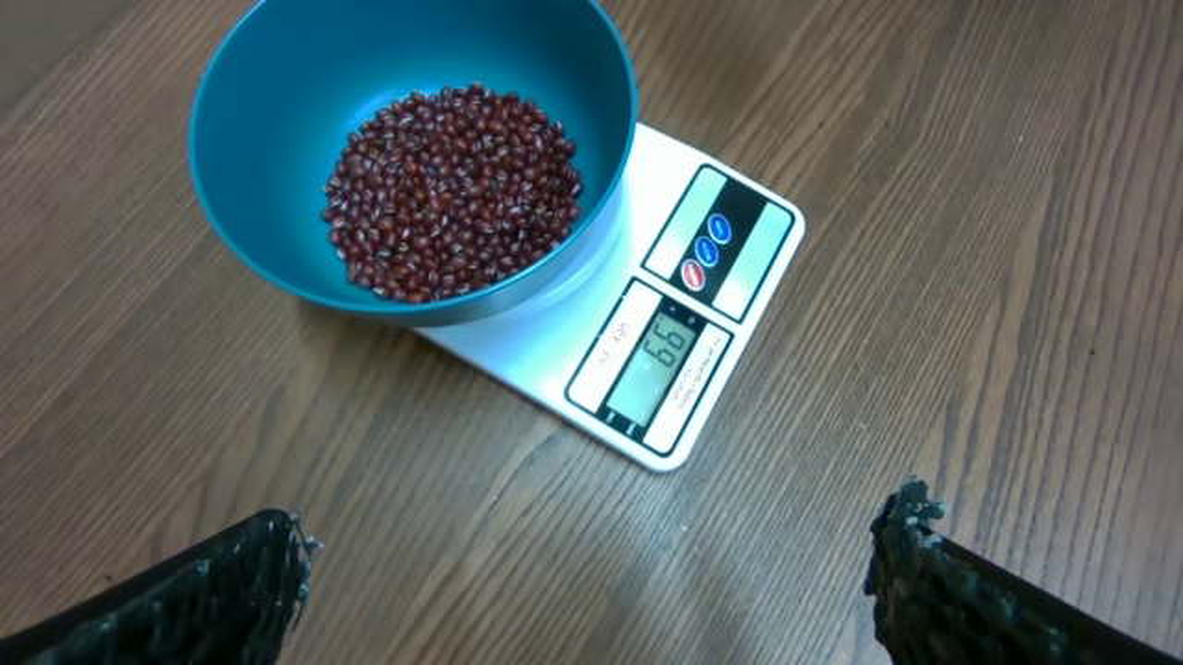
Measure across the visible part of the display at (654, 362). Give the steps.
Physical size ≈ 5.0 cm
Endpoints: (624, 415), (678, 322)
Apparent size = √((678 − 624)² + (415 − 322)²) = 108 px
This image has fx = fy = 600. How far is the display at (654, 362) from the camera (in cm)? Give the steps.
Depth = focal length × physical size / apparent size = 600 × 5.0 / 108 = 27.8 cm
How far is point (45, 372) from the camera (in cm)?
30.0
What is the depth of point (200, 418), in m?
0.291
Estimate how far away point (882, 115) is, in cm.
33.9
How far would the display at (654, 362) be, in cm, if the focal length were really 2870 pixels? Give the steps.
Depth = focal length × physical size / apparent size = 2870 × 5.0 / 108 = 132.9 cm
